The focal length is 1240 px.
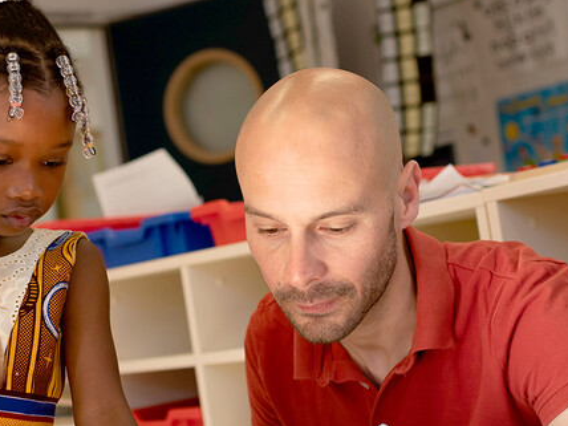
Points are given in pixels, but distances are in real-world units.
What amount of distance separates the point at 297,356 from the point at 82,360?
292 mm

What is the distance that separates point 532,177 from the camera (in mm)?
2062

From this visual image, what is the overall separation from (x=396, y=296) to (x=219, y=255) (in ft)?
3.57

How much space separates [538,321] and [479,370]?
0.33 feet

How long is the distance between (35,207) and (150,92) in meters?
3.94

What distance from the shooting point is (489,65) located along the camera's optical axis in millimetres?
4843

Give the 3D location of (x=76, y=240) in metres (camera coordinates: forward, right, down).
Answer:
(1.70, -0.28, 0.04)

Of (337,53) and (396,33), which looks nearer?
(396,33)

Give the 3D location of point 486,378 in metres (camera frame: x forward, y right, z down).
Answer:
(1.47, 0.24, 0.20)

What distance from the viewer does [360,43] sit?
536 cm

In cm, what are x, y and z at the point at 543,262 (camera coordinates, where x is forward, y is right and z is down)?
(154, 32, 6)

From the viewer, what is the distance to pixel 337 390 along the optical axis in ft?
5.13

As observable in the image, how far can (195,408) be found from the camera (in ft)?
9.38

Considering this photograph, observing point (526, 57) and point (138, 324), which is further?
point (526, 57)

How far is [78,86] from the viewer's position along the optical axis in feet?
5.47

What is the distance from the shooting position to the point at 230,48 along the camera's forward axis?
5.21 metres

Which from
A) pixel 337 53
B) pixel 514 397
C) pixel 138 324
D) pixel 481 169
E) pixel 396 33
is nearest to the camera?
pixel 514 397

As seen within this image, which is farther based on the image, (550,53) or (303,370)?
(550,53)

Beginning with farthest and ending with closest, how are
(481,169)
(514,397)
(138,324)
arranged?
(138,324)
(481,169)
(514,397)

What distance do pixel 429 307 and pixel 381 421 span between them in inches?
6.0

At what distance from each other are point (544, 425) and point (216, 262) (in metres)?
1.42

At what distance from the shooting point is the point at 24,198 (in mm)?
1567

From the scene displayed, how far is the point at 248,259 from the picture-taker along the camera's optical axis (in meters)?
2.70
